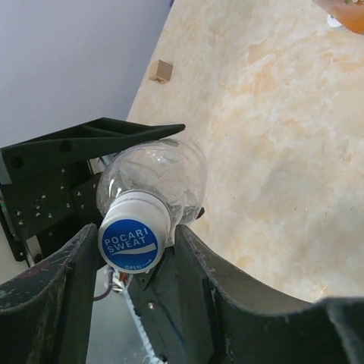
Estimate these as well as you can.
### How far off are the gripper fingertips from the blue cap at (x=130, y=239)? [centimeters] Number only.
1.1

